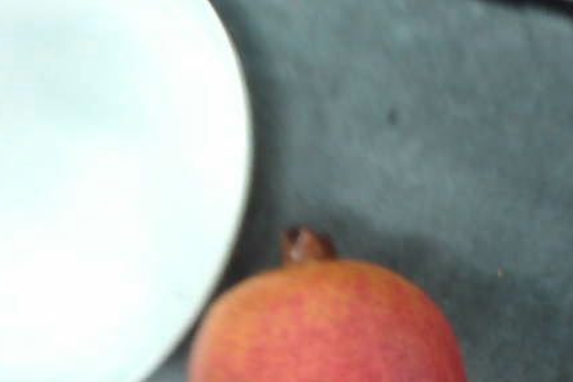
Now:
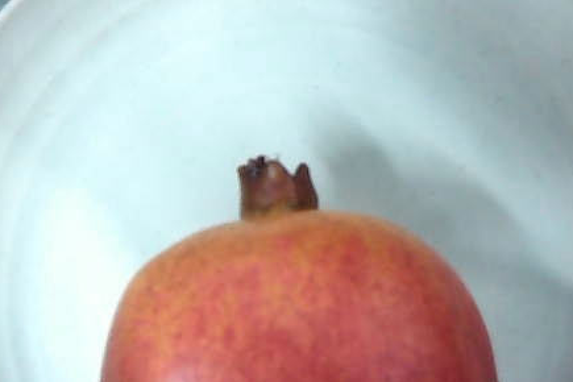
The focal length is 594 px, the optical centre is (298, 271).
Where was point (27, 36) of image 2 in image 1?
out of view
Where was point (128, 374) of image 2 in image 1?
moved
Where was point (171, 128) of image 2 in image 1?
out of view
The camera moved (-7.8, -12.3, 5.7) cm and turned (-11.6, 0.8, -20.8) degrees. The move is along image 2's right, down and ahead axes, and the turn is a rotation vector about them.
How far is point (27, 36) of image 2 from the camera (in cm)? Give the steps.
Match in image 1: out of view, so can't triangulate
Depth by eye ≈ 15.7 cm
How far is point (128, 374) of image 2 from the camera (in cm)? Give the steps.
Match in image 1: it moved, so can't triangulate
Depth by eye ≈ 9.3 cm
